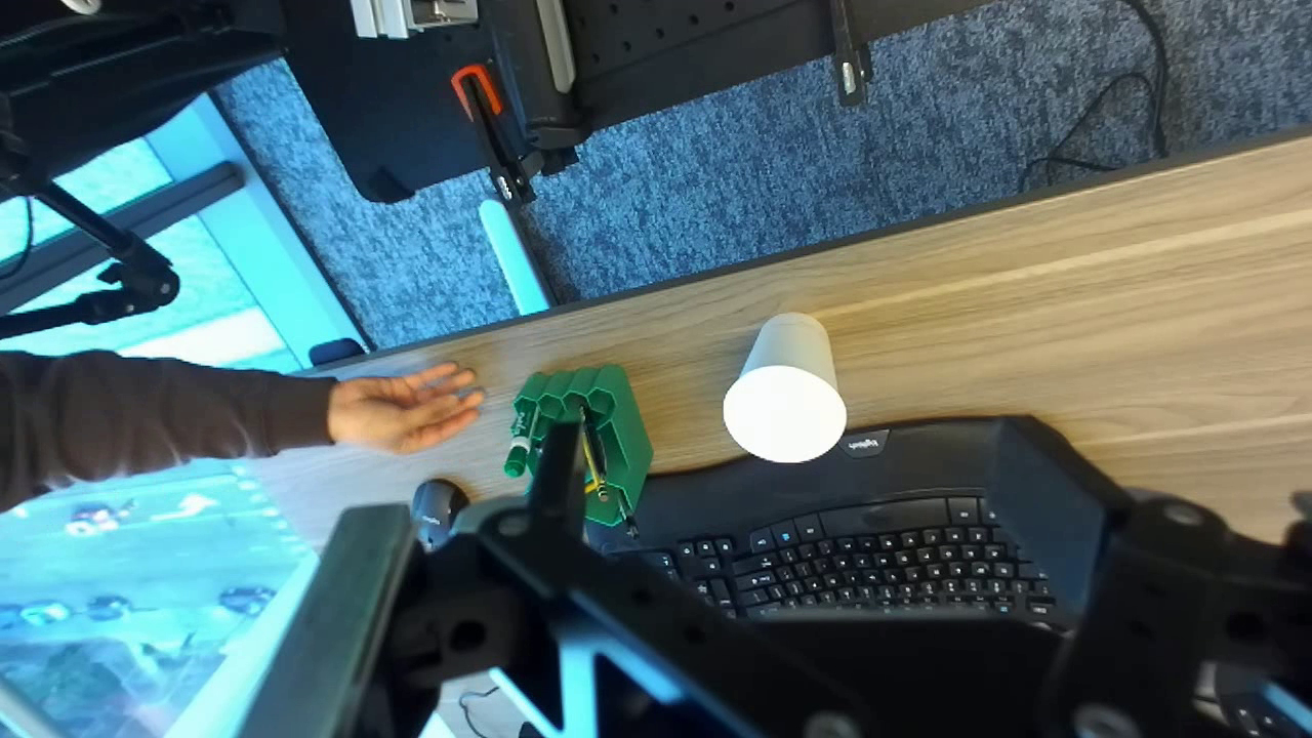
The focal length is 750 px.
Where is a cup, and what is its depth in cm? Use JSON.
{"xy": [785, 411], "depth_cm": 55.6}
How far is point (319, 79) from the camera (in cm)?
59.7
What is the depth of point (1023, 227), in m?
0.548
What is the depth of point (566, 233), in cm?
148.4
